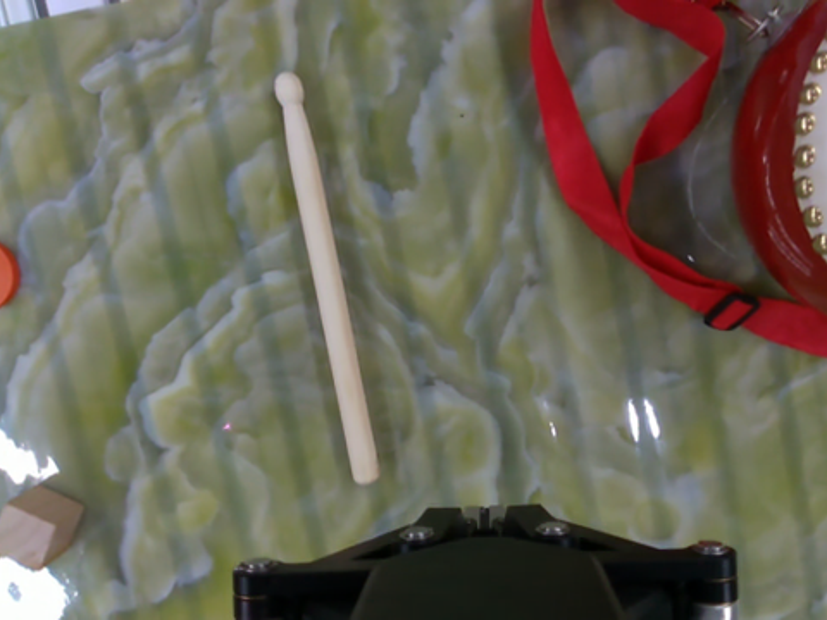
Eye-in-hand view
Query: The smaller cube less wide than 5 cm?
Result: Yes
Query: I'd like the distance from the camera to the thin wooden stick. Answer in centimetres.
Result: About 42 cm
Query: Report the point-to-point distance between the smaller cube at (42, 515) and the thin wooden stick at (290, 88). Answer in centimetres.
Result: About 27 cm
